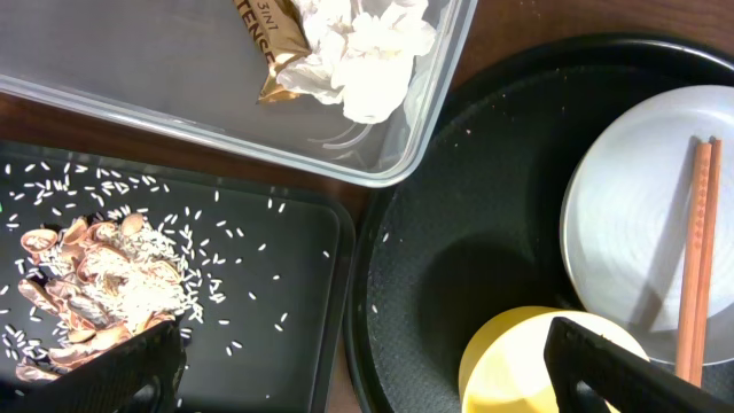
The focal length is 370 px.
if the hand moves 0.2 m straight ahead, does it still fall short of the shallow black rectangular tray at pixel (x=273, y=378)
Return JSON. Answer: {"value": false}
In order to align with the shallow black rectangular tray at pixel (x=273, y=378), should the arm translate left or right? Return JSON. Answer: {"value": "left"}
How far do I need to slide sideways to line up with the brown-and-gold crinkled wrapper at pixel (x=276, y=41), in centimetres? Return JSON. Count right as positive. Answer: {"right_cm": -5}
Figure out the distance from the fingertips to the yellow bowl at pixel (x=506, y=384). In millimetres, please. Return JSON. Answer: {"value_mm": 215}
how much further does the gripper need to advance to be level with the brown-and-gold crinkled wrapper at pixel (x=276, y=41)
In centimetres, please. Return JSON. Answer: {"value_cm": 16}
